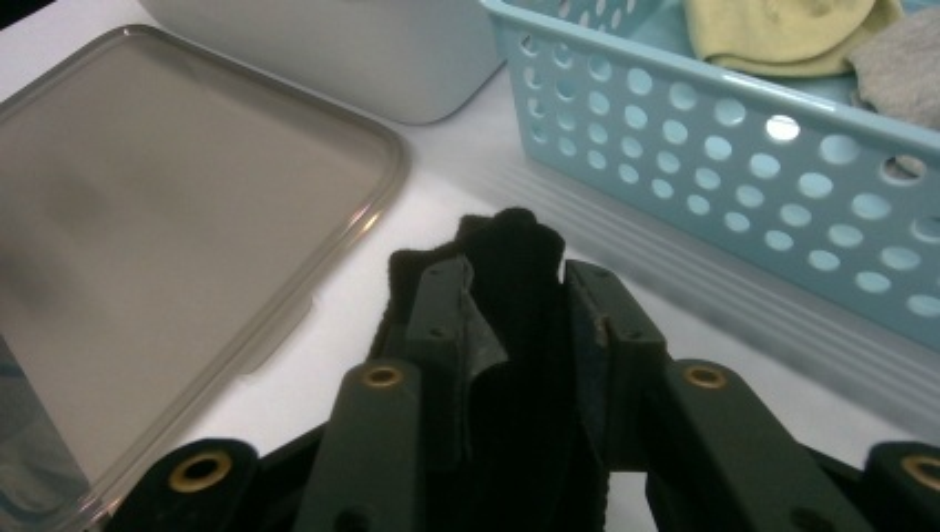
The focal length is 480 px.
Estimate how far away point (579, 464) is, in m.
0.087
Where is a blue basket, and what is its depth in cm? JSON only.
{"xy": [741, 156], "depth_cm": 15.3}
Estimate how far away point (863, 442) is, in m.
0.154
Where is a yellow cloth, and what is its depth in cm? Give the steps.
Pixel: (765, 38)
Opposite edges: (692, 38), (867, 38)
Size in pixels = 867 - 692 = 175 px
True size ~ 8.1 cm
Depth = focal length * true size / size in pixels = 480 * 8.1 / 175 = 22.2 cm
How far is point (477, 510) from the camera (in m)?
0.083
